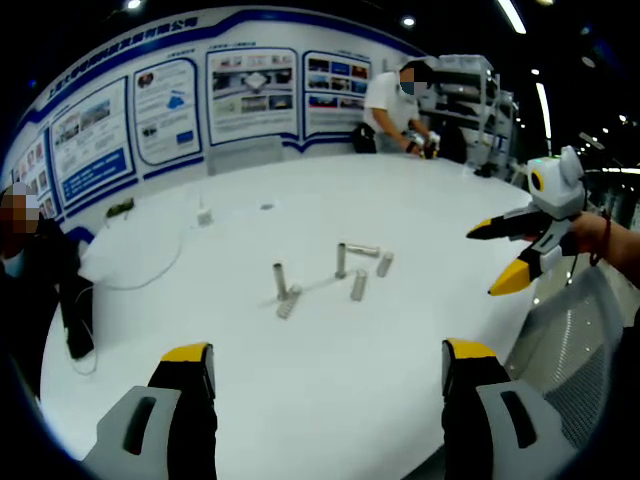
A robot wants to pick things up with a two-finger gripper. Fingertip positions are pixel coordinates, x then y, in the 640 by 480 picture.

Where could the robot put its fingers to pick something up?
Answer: [[374, 261], [395, 268]]

